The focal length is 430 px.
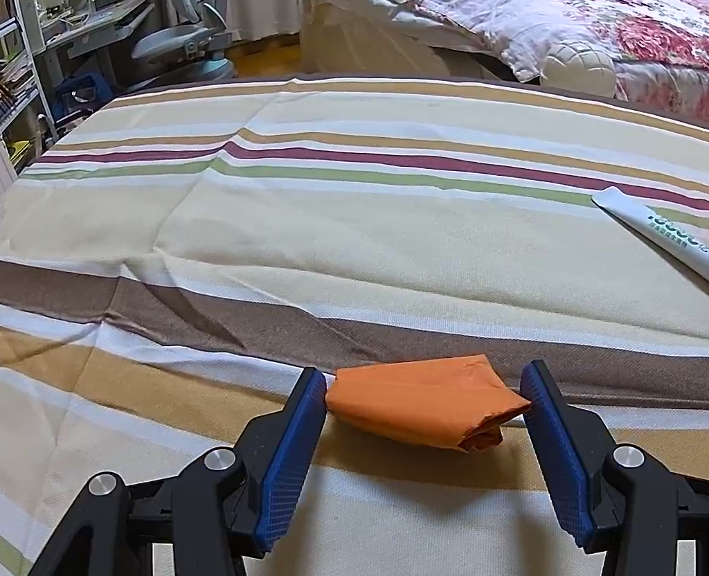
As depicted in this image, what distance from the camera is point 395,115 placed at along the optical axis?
0.915ft

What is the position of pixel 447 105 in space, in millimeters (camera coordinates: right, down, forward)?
(66, -135, 287)

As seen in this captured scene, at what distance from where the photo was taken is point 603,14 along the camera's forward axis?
492mm

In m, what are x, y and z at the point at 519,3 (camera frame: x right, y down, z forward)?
(0.224, -0.415, 0.481)

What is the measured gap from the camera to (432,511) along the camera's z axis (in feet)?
0.375

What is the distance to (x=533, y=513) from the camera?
10.8 cm

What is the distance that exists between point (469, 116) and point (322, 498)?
257 millimetres

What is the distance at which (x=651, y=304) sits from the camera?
0.153 metres

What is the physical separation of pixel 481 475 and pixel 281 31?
285.4cm

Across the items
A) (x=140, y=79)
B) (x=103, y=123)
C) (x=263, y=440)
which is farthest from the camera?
(x=140, y=79)

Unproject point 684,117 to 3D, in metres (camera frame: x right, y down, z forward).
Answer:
(0.295, -0.157, 0.278)

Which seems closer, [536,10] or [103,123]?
[103,123]

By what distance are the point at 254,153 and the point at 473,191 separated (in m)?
0.140

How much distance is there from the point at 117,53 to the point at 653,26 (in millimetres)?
2542

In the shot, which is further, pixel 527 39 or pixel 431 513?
pixel 527 39

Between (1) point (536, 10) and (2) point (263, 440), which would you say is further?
(1) point (536, 10)

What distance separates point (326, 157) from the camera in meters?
0.248

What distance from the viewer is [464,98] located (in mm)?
294

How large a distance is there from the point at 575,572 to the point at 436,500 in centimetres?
5.0

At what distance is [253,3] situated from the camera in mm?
2149

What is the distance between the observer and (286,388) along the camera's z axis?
0.482ft

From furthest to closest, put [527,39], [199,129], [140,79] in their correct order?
[140,79] → [527,39] → [199,129]

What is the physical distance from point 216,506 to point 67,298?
0.581 ft
